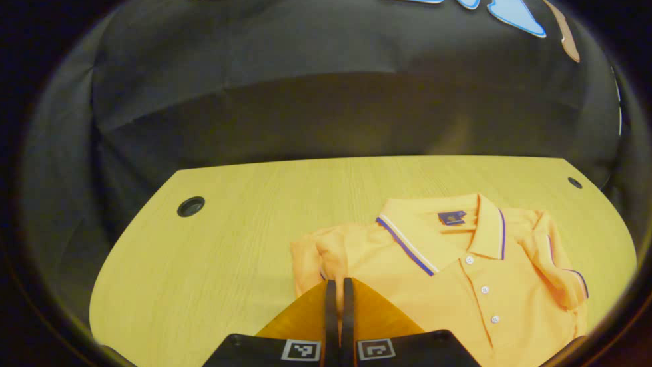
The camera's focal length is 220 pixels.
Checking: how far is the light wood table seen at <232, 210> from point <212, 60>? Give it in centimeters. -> Somewhere around 34.8 cm.
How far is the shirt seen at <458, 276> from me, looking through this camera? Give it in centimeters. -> I'd say 17.7 cm.
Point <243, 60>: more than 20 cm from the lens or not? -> Yes
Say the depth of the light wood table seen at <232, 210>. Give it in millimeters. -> 326 mm from the camera.
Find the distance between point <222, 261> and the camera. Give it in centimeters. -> 23.6 cm or so.
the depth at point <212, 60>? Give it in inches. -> 12.8 in, roughly.
